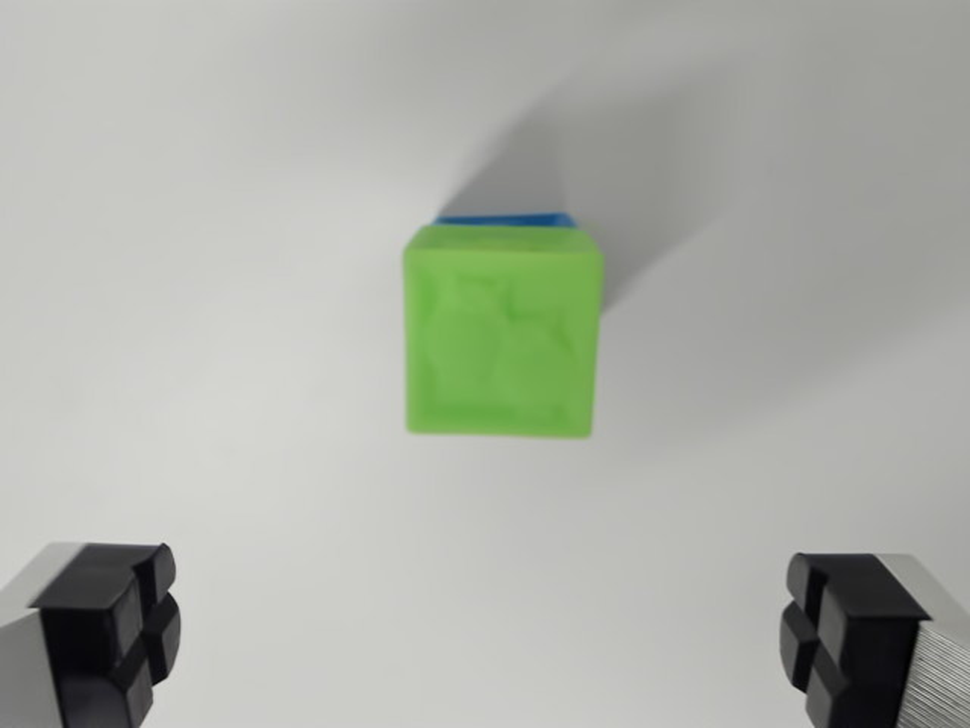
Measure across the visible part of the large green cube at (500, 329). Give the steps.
Actual size ≈ 5.4 cm
Opposite edges: (406, 327), (598, 333)
Size in pixels = sqrt((598 - 406)^2 + (333 - 327)^2) = 192 px
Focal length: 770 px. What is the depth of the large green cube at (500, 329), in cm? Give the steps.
Depth = focal length * actual size / size in pixels = 770 * 5.4 / 192 = 21.7 cm
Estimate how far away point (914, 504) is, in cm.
34.4
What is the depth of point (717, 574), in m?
0.356
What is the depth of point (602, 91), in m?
0.293
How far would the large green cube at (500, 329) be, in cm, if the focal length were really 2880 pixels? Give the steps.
Depth = focal length * actual size / size in pixels = 2880 * 5.4 / 192 = 81.0 cm
